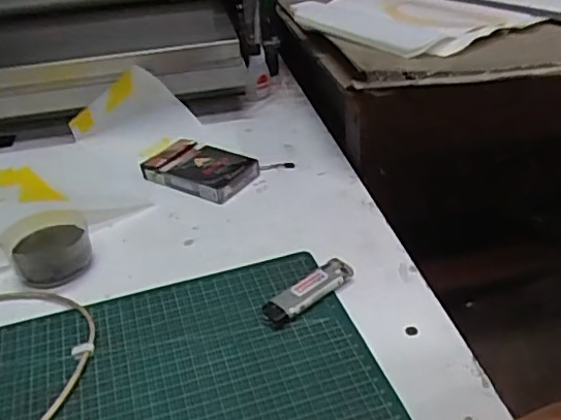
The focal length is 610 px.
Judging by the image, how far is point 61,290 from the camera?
465 millimetres

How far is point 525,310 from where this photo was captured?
4.336 feet

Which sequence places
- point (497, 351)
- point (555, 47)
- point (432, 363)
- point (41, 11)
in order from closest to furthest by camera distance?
point (432, 363), point (555, 47), point (41, 11), point (497, 351)

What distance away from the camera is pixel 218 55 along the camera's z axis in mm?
690

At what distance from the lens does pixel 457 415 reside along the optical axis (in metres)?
0.349

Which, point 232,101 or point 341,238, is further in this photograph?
point 232,101

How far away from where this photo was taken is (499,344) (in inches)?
50.58

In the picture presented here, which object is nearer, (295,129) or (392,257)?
(392,257)

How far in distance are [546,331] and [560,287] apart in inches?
4.13

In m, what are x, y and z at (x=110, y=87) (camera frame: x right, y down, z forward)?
(-0.191, -0.138, 0.686)

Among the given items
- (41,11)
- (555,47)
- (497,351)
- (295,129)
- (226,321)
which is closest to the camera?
(226,321)

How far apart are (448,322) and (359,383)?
0.263 ft

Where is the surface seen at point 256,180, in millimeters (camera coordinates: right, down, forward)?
(-23, -29, 585)

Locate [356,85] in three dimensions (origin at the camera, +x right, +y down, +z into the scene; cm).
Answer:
(6.7, -10.9, 52.9)

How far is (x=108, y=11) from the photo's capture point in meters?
0.845

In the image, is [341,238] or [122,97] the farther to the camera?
[122,97]

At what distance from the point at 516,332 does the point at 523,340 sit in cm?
2.1

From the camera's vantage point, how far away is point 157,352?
405mm

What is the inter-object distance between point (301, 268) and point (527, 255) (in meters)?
0.723

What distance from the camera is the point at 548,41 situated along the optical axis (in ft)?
2.014

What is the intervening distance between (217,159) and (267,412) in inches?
12.20

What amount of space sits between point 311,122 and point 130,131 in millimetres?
210

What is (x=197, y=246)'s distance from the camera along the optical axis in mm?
508
